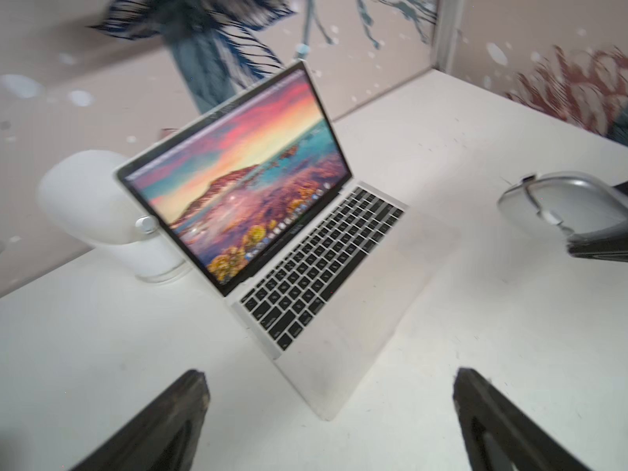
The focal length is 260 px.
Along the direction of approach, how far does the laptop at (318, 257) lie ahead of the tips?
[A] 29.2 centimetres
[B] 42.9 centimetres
[A] 29.2 centimetres
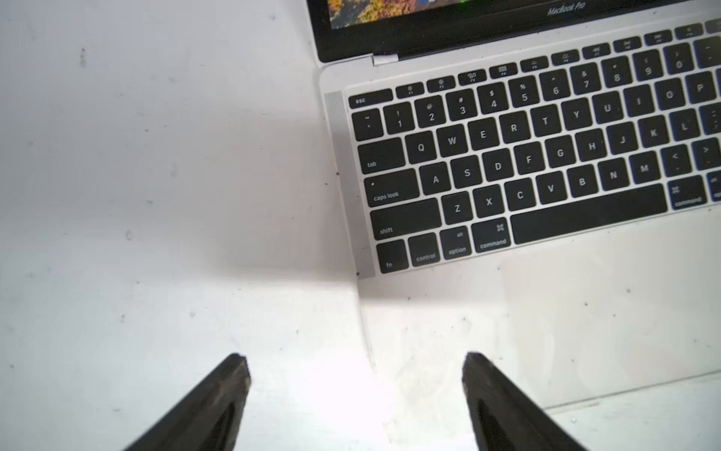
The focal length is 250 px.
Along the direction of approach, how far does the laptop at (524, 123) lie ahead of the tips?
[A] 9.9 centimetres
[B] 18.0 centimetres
[A] 9.9 centimetres
